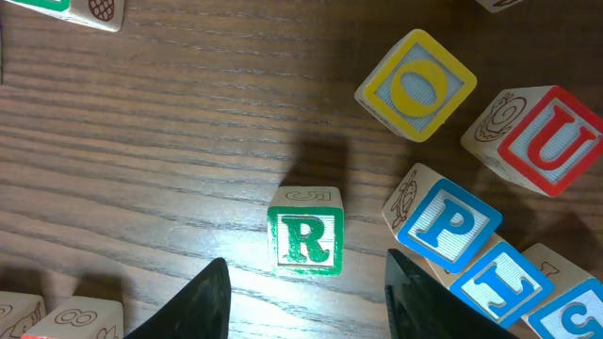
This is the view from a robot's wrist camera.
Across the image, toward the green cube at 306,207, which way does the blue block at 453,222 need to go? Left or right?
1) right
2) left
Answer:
2) left
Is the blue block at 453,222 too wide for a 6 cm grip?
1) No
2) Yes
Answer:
1) No
